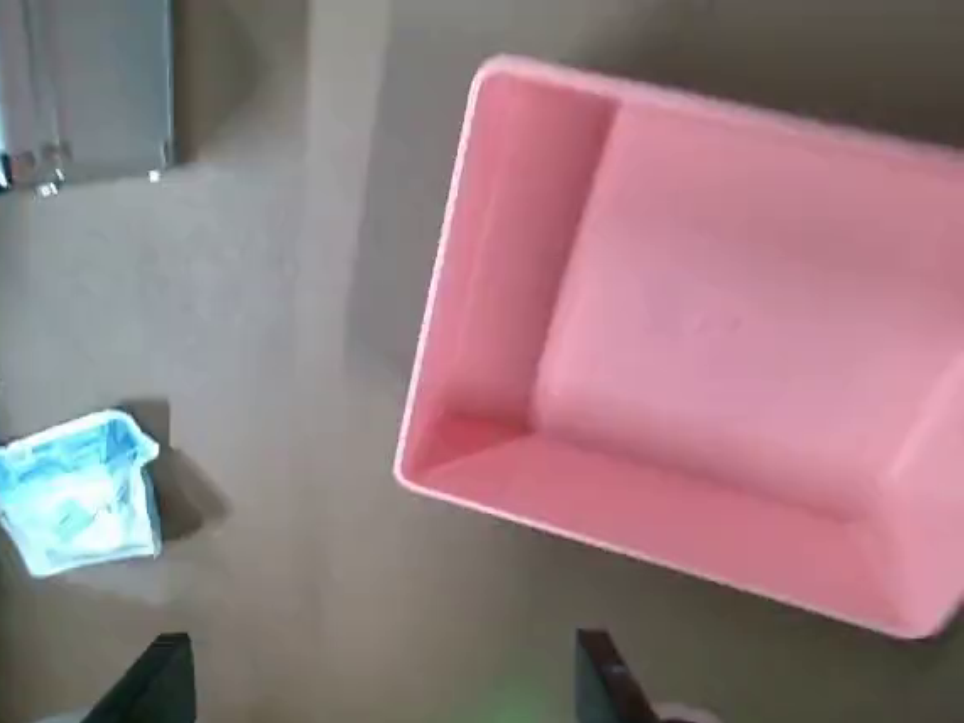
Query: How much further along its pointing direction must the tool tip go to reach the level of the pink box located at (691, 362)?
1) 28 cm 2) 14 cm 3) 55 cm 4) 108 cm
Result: 1
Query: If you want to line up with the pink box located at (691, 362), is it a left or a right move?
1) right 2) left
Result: 1
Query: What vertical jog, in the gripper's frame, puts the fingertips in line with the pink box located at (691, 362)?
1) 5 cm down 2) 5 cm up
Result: 2
